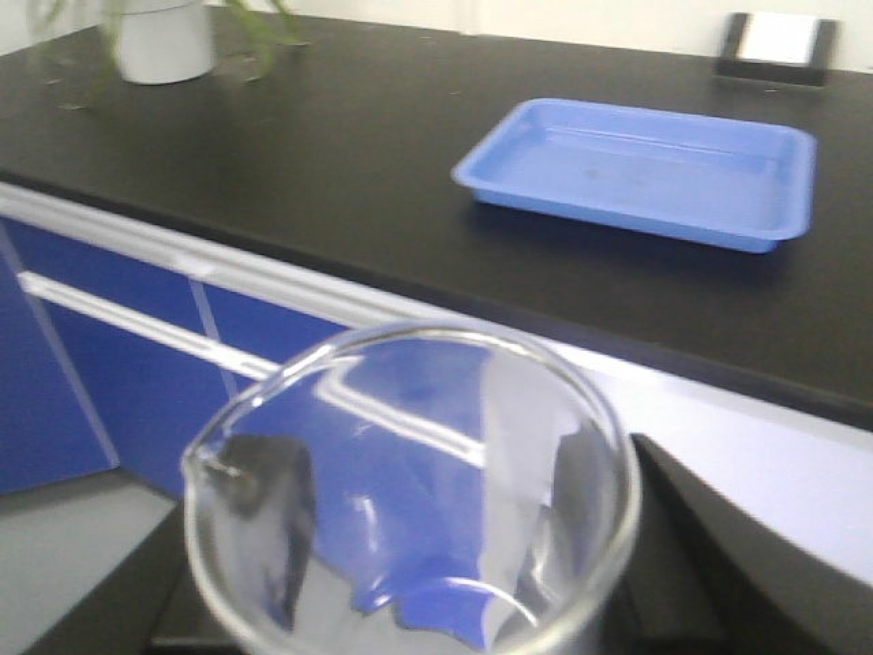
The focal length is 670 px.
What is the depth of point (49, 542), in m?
1.283
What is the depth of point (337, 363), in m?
0.118
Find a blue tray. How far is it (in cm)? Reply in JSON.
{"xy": [726, 183], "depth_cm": 71.7}
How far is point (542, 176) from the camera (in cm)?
74.5
